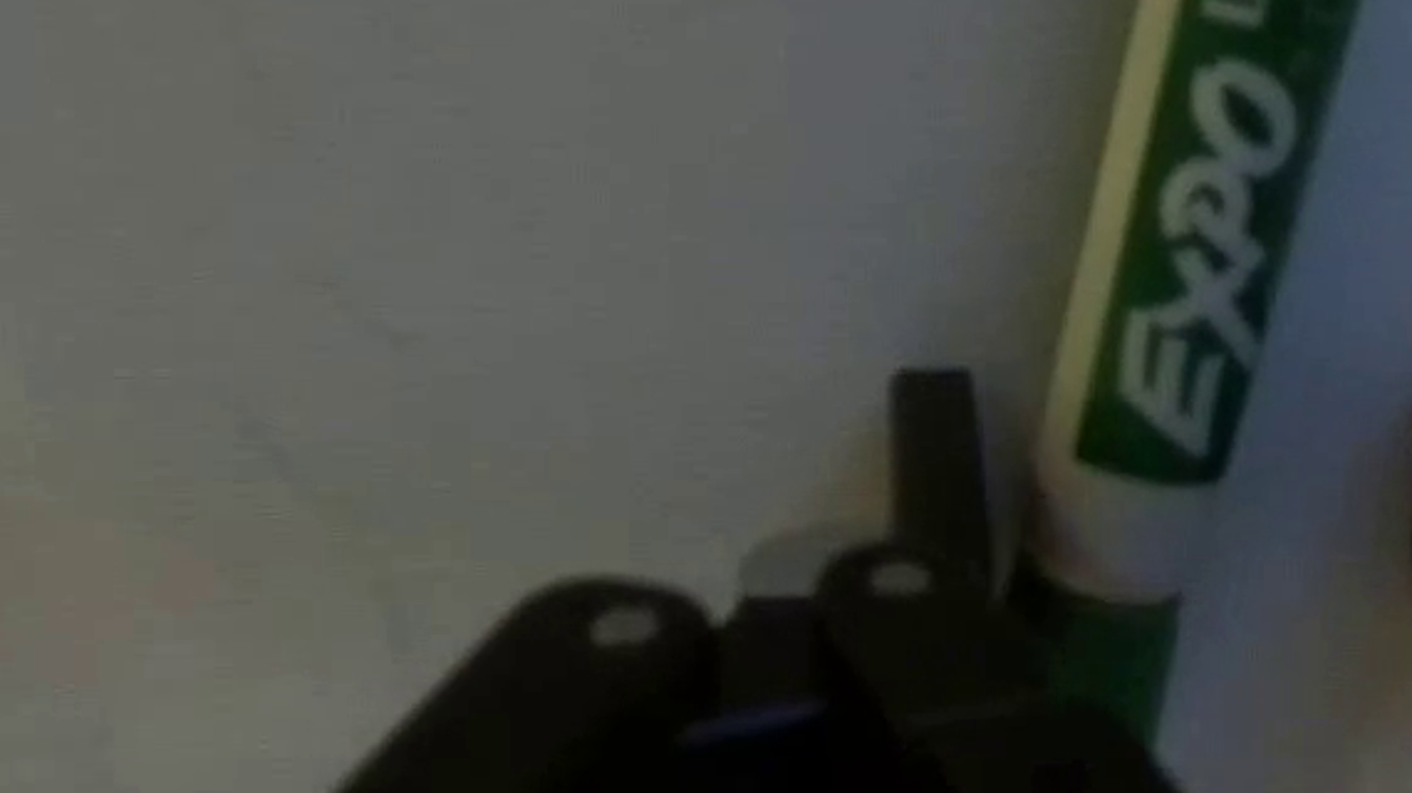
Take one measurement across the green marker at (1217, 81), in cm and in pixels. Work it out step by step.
Actual size ≈ 1.8 cm
Edges: (1125, 59), (1327, 109)
Size in pixels = √((1327 - 1125)² + (109 - 59)²) = 208 px
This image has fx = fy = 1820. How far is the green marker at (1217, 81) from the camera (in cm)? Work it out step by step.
Depth = focal length × actual size / size in pixels = 1820 × 1.8 / 208 = 15.8 cm
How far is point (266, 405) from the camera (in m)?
0.172
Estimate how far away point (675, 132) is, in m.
0.164
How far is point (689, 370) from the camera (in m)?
0.171
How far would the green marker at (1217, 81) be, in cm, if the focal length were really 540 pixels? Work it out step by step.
Depth = focal length × actual size / size in pixels = 540 × 1.8 / 208 = 4.7 cm
